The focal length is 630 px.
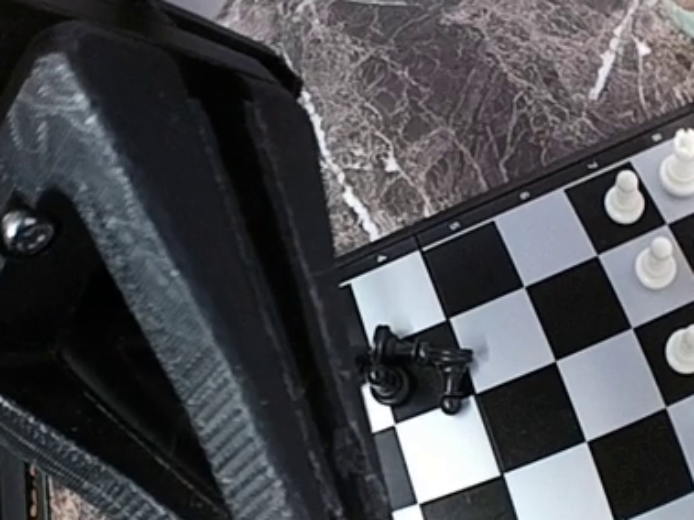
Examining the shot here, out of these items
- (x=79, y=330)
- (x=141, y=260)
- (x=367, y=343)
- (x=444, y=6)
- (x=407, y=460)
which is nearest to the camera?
(x=141, y=260)

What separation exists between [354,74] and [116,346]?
0.260 metres

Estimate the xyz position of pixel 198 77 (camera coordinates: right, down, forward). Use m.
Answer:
(-0.023, -0.029, 0.093)

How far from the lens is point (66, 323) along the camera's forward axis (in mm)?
90

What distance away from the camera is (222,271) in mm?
71

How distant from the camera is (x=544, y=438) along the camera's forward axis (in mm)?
211

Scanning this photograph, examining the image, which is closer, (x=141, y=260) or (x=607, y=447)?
(x=141, y=260)

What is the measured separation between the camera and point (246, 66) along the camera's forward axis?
10.2cm

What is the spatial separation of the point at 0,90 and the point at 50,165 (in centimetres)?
1.4

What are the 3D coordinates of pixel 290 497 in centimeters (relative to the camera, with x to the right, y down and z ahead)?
(-0.6, 2.7, 6.9)

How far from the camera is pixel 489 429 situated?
0.219 m

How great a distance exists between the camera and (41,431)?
0.260 feet

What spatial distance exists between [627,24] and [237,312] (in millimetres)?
291

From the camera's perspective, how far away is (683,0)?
251 mm

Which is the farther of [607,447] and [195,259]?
[607,447]

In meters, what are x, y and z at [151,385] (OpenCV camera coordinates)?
(-0.032, 0.020, 0.097)

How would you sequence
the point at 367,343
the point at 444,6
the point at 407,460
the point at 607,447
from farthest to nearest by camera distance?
the point at 444,6
the point at 367,343
the point at 407,460
the point at 607,447

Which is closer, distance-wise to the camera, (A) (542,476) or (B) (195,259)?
(B) (195,259)

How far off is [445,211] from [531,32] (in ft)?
0.388

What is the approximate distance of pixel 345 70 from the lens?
0.332 meters

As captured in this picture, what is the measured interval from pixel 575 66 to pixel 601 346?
0.143 m

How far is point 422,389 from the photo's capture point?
23.4cm

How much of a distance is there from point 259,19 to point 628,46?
0.720 feet
